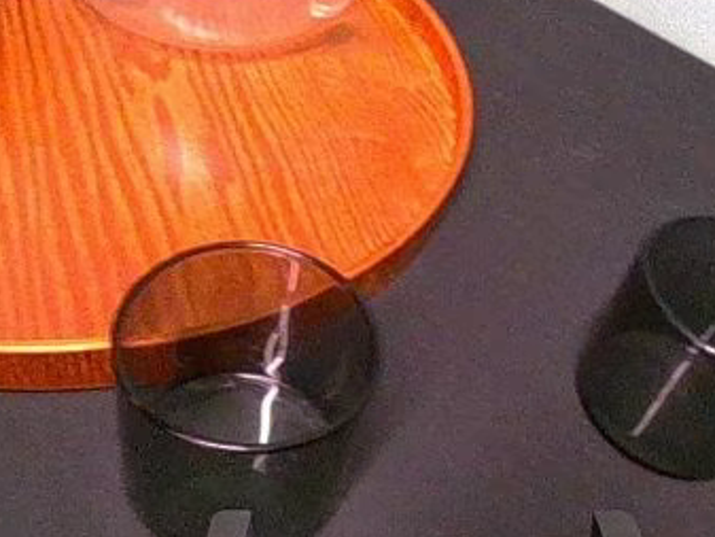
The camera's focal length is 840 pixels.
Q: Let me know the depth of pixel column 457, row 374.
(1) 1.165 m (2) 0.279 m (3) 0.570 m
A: (2) 0.279 m
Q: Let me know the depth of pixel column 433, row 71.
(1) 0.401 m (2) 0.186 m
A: (1) 0.401 m
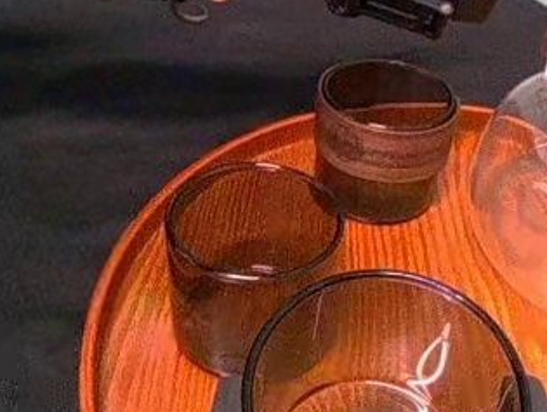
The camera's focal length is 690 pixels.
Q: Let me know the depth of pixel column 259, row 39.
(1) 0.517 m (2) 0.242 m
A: (1) 0.517 m
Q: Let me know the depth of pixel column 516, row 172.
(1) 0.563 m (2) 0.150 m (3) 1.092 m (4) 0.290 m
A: (4) 0.290 m
